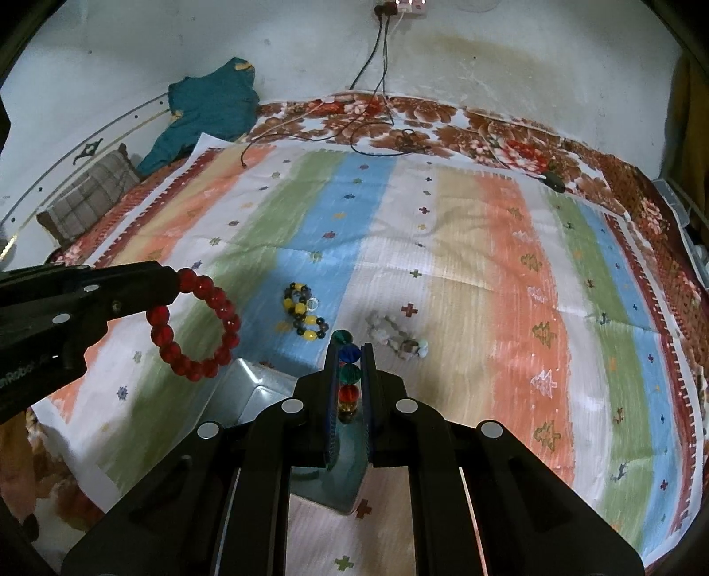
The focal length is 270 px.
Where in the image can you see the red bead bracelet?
(194, 328)

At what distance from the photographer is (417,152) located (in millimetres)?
637

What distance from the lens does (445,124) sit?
710mm

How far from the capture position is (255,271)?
0.377 meters

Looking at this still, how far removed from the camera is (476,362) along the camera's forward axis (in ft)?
0.920

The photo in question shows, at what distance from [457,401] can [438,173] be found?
49.2 cm

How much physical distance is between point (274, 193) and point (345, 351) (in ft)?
1.567

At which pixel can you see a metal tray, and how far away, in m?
[248, 380], 0.245 m

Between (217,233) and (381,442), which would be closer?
(381,442)

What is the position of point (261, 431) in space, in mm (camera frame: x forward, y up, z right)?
(65, -39, -26)

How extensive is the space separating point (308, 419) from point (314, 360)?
0.736 ft

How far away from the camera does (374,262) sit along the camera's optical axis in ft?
1.245

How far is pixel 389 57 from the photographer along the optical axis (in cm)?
67.1

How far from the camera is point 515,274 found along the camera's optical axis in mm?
359

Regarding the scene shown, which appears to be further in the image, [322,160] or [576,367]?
[322,160]

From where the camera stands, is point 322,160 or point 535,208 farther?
point 322,160

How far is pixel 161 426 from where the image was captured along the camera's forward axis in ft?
0.731

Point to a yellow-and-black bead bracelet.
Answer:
(304, 317)

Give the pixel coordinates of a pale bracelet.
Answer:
(396,339)

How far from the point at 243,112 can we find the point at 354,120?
1.321 feet

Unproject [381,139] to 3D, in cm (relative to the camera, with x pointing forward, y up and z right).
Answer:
(68.4, 42.3, 7.6)
